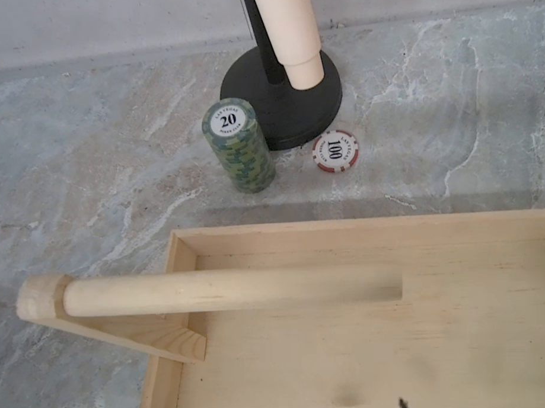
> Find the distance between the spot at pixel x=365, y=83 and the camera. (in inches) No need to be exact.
15 in or so.
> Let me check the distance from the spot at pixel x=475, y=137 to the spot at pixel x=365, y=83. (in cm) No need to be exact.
About 11 cm apart.
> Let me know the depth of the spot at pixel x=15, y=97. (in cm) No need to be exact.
Close to 47 cm.
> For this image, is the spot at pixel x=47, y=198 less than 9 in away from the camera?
No.
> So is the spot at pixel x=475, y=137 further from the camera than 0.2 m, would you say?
Yes.
